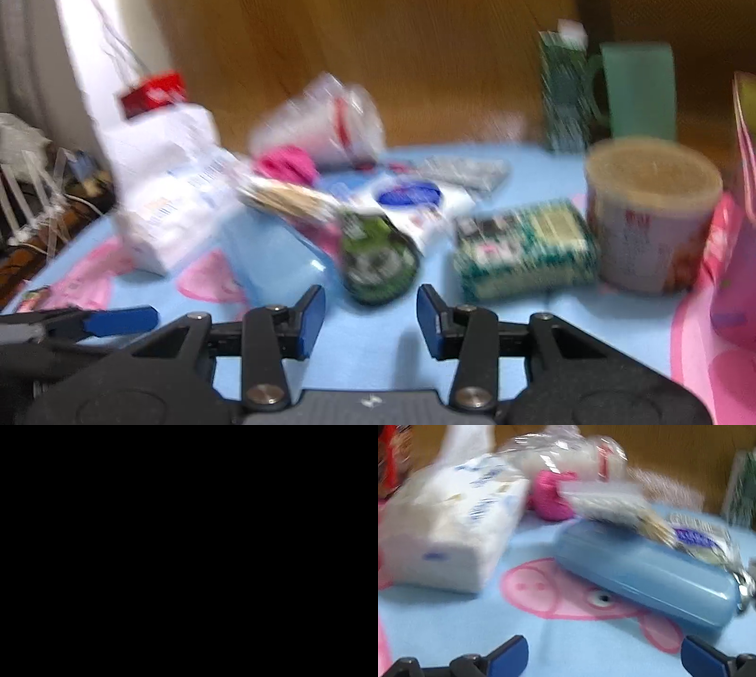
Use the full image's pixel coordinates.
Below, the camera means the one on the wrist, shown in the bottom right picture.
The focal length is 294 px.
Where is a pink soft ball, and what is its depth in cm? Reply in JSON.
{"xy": [550, 494], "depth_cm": 28.6}
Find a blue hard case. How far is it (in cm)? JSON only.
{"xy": [648, 573], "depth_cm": 20.0}
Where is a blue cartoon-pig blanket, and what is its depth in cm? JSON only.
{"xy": [594, 671], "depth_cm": 16.0}
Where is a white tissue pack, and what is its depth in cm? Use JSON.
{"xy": [452, 526], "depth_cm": 16.9}
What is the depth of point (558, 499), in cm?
28.9
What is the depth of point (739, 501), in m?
0.42
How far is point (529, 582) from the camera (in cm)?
21.5
